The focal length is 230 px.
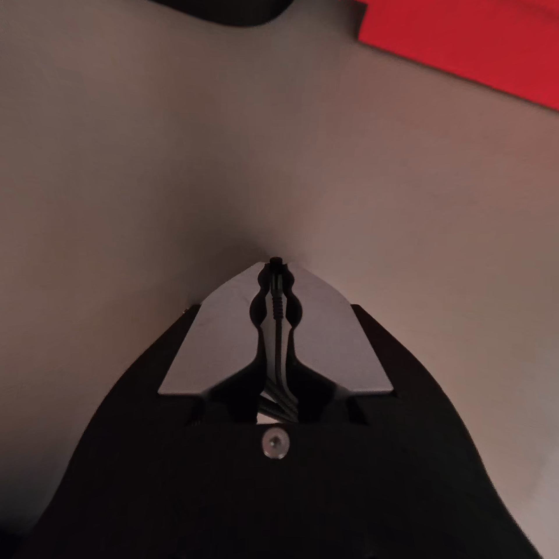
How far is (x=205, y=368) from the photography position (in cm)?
7.0

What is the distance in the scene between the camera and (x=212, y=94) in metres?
0.157

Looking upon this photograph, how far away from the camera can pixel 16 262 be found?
0.521 ft

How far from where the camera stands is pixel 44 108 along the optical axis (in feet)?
0.502

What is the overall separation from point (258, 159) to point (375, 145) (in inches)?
3.26

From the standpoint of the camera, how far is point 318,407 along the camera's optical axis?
73mm

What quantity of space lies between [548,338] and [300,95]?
0.842 ft

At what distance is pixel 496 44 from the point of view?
0.435 ft

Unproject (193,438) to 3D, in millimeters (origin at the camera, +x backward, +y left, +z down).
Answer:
(-51, 19, 35)

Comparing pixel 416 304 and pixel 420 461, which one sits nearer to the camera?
pixel 420 461

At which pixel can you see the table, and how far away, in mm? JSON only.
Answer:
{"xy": [151, 181], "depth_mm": 159}

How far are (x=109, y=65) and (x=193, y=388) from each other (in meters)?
0.210

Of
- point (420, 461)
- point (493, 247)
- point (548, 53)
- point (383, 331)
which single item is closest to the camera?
point (420, 461)

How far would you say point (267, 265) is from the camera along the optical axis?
0.124 m

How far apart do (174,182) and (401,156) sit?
159 millimetres

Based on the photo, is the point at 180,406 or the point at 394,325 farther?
the point at 394,325

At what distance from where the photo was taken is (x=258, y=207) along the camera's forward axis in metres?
0.164

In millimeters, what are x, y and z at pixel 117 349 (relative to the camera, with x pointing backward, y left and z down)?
(-166, 115, 50)

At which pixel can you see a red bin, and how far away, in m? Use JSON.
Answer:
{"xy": [472, 39], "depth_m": 0.134}

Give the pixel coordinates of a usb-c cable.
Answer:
[277,293]
